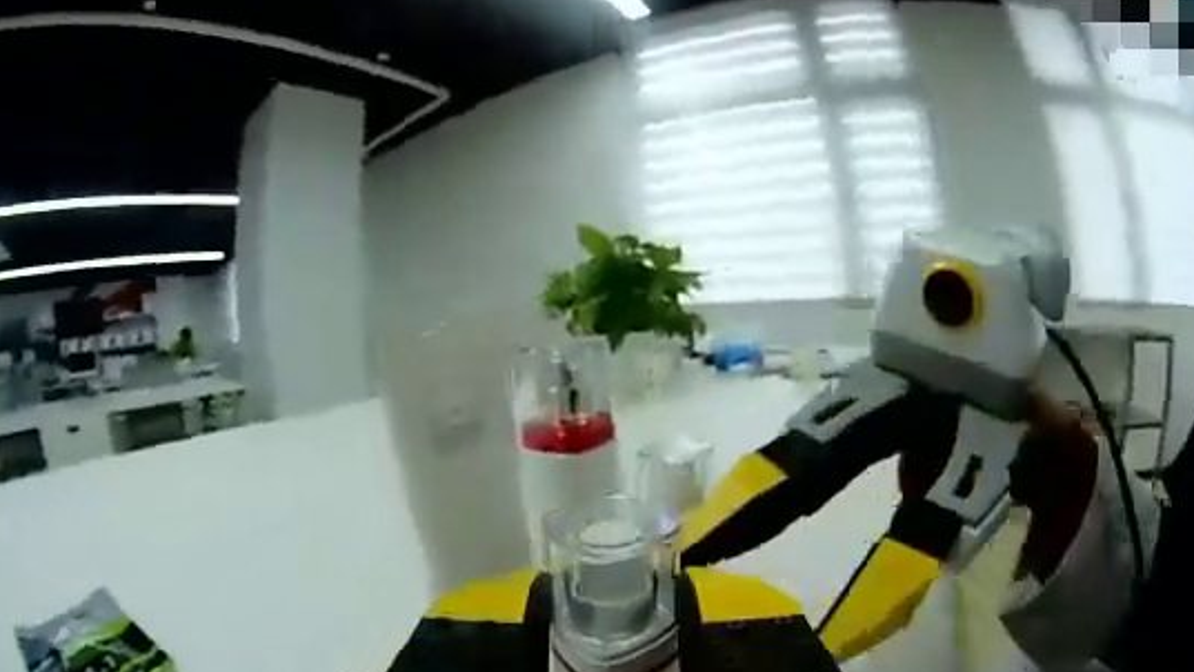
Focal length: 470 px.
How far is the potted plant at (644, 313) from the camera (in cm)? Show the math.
True span ≈ 30.6 cm
Opposite edges: (586, 253), (682, 352)
Apparent span = sqrt((682 - 586)^2 + (352 - 253)^2) = 138 px
Depth = focal length * true span / apparent span = 470 * 30.6 / 138 = 104.2 cm
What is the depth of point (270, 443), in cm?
68.3
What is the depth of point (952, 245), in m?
0.144
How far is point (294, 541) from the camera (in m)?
0.339
